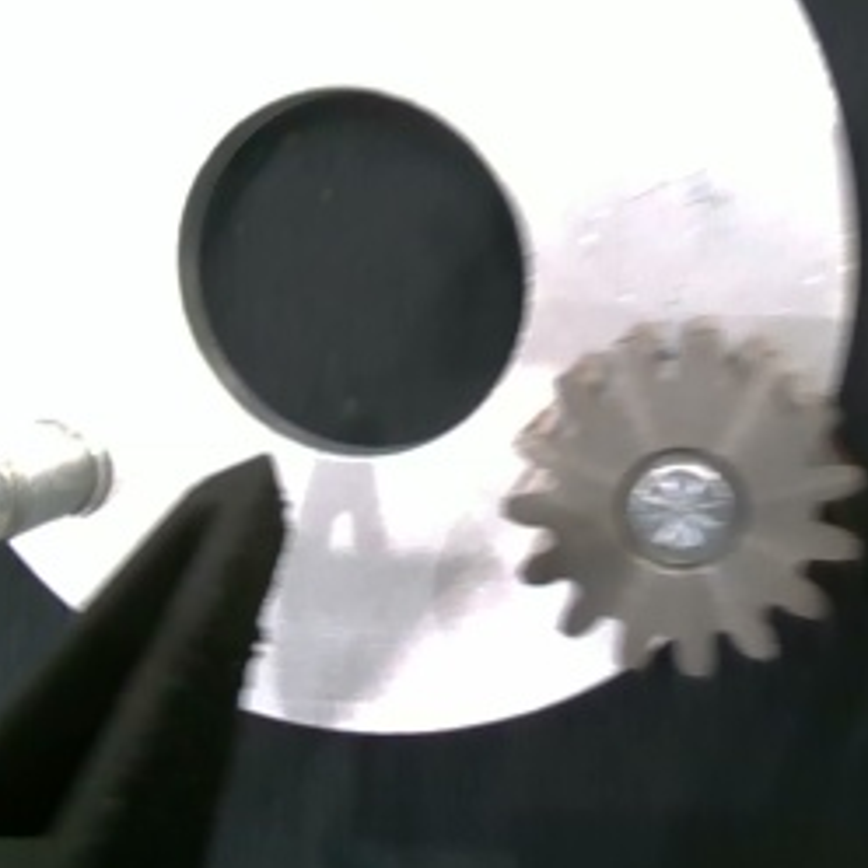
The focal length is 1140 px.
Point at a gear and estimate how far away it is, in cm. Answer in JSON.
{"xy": [687, 474], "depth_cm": 13.2}
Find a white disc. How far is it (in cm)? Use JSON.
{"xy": [593, 33], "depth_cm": 14.9}
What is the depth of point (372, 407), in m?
0.171
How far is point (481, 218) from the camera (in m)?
0.162
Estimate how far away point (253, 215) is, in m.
0.166
